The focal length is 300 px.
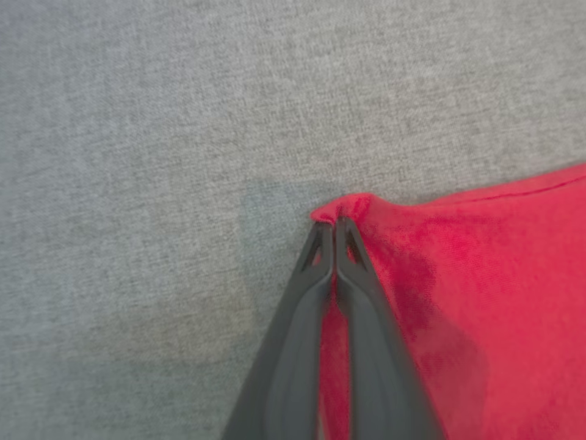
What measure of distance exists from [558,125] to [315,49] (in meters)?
0.086

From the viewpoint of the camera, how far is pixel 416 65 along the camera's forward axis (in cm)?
9.4

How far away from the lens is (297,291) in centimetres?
7.4

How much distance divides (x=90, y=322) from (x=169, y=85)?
0.273 ft

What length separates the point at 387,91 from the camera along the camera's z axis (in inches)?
3.71

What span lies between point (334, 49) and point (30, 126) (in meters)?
0.108

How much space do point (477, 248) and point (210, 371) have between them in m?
0.095

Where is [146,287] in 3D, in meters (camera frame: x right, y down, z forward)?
(-0.047, 0.022, 0.102)

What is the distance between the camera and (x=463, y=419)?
91mm

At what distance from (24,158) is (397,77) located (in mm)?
130

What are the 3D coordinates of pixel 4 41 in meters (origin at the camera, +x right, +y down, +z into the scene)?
(-0.106, -0.065, 0.111)

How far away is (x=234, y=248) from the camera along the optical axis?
0.325ft

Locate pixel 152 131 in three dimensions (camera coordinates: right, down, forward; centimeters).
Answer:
(-4.6, -3.0, 10.2)

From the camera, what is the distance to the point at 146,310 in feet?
0.335

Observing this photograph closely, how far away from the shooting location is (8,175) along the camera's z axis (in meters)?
0.108

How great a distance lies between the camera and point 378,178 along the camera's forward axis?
0.308 ft

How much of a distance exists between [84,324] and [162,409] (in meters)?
0.038

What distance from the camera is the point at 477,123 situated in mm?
91
